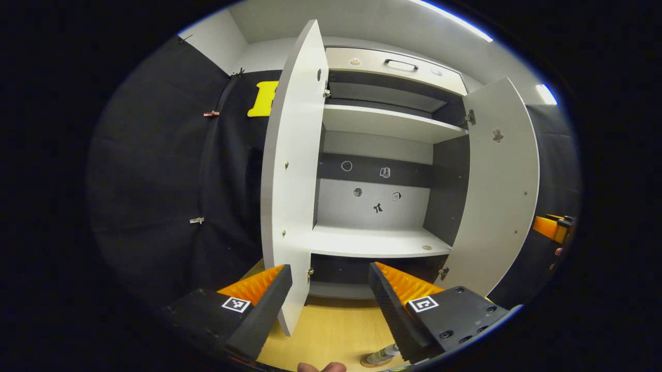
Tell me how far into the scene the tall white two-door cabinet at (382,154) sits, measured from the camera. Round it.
Approx. 67 cm.
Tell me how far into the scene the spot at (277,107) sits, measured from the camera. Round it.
Approx. 16 cm.
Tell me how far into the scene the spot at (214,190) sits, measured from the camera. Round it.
Approx. 79 cm.
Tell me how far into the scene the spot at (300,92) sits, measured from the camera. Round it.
Approx. 20 cm.
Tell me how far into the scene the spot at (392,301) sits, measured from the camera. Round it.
Approx. 8 cm.
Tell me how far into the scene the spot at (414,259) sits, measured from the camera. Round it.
Approx. 65 cm.
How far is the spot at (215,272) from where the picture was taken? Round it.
Approx. 78 cm.
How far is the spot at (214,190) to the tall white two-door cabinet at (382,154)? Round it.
Approx. 93 cm.
